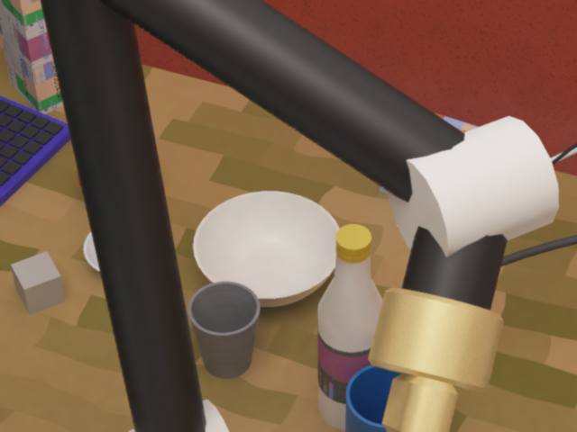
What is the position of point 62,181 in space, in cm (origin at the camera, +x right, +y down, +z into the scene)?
(-24.9, -3.8, 165.1)

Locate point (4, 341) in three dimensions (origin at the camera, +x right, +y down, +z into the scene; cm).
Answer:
(-28.2, 12.5, 148.9)

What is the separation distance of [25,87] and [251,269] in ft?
1.24

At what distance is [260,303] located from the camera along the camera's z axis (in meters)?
1.47

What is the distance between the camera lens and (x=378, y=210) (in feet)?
5.29

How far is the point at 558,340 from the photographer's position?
1.48m

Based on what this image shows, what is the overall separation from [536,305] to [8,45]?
66.8 cm

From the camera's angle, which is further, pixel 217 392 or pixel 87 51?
pixel 217 392

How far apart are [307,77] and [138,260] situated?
221mm

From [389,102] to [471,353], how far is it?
0.16 m

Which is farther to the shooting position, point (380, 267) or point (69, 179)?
point (69, 179)

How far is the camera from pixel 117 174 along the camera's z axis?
3.310ft

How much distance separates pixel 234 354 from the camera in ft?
4.66

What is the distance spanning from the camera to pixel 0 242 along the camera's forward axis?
1.59m

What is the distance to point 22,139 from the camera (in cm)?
167.4

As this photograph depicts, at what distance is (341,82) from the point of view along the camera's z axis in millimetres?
906

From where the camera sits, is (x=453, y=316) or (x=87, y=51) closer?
(x=453, y=316)

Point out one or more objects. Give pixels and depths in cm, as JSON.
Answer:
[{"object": "bottle", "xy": [346, 321], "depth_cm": 130.3}, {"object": "cup", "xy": [224, 317], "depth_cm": 146.1}]
